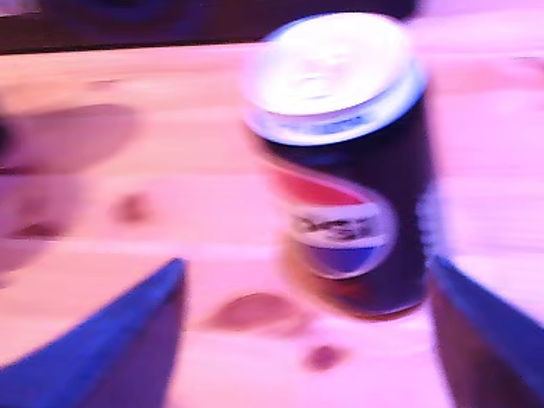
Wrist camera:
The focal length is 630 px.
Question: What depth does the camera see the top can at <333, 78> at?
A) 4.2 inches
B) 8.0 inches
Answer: B

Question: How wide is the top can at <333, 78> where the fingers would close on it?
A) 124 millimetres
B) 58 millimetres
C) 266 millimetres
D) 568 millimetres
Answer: B

